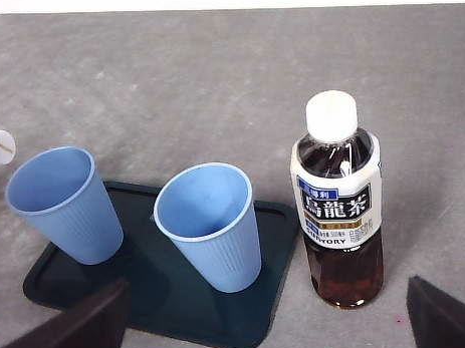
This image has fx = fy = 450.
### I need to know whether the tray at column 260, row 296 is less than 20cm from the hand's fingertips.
no

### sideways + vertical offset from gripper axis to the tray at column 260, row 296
0.7cm to the left and 17.6cm down

